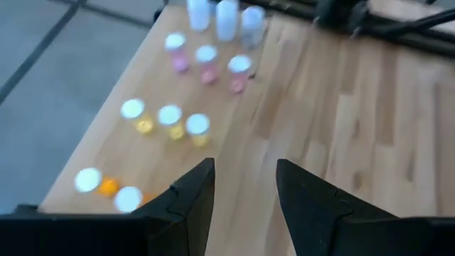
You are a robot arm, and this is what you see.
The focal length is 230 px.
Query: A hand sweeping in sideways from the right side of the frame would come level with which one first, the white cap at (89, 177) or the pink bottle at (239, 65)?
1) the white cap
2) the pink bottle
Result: 2
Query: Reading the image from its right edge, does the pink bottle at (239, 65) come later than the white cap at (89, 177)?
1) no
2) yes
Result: 1
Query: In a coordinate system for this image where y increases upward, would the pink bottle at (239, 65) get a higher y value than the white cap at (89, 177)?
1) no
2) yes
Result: 2
